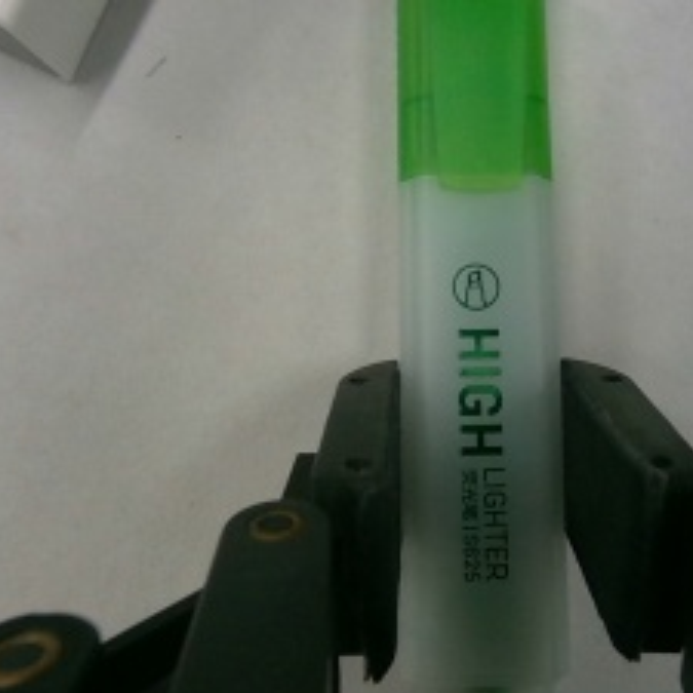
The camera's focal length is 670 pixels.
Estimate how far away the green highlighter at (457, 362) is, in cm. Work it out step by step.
True span ≈ 2.0 cm
Endpoints: (403, 363), (557, 362)
Span in the image = √((557 - 403)² + (363 - 362)²) = 154 px
Depth = focal length × true span / span in the image = 670 × 2.0 / 154 = 8.7 cm
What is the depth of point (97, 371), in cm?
11.3
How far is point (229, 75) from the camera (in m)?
0.116
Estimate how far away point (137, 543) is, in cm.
11.1
